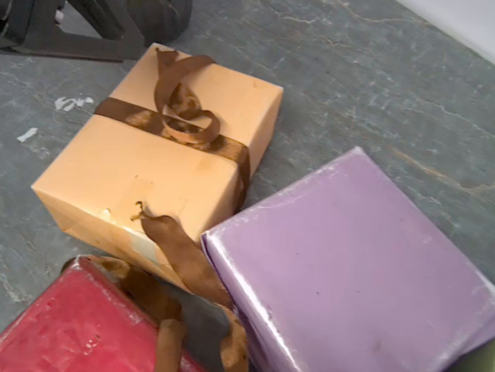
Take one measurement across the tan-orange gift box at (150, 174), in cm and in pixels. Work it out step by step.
Physical size ≈ 18.0 cm
Edges: (96, 247), (230, 69)
Size in pixels = √((230 − 96)² + (247 − 69)²) = 223 px
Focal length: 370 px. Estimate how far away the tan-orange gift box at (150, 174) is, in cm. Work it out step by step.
Distance from the camera = focal length × physical size / size in pixels = 370 × 18.0 / 223 = 29.9 cm
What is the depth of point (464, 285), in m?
0.221
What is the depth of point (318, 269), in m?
0.223
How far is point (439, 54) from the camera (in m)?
0.450
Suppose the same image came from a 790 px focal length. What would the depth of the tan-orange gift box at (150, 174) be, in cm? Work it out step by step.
Distance from the camera = focal length × physical size / size in pixels = 790 × 18.0 / 223 = 63.8 cm
